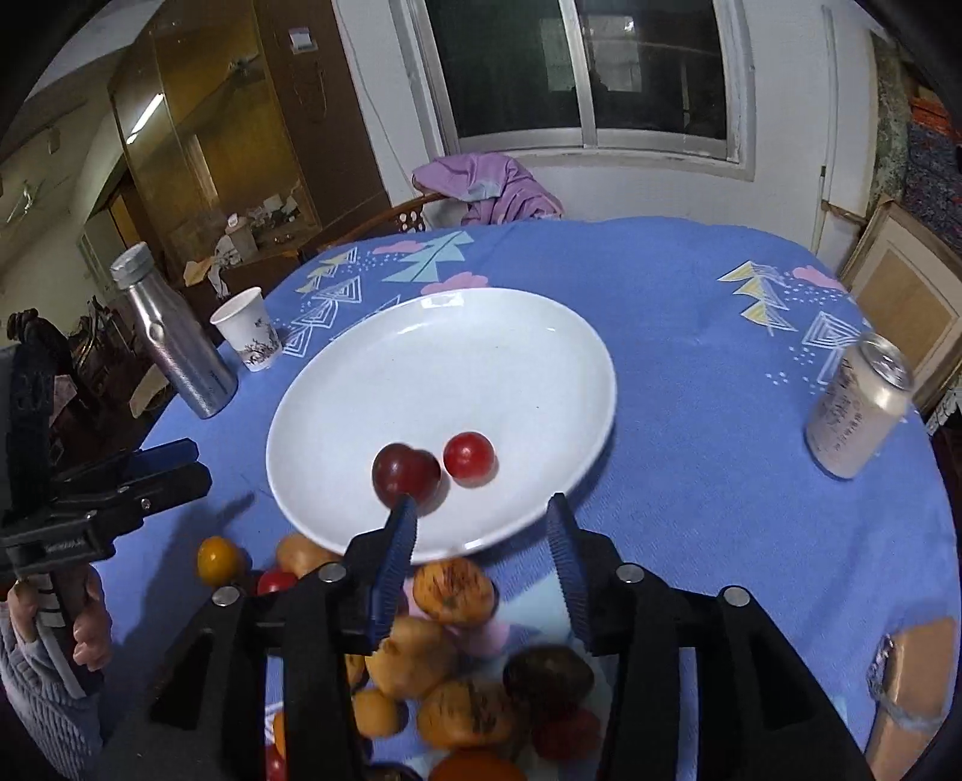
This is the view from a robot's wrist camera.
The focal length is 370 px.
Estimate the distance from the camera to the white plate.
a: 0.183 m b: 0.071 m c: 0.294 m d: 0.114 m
c: 0.294 m
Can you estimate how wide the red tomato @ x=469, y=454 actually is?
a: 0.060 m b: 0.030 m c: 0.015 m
b: 0.030 m
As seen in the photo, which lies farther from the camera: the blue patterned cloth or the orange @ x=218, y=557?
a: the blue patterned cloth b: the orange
a: the blue patterned cloth
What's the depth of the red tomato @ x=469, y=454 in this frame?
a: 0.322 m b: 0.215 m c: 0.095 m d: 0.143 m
b: 0.215 m
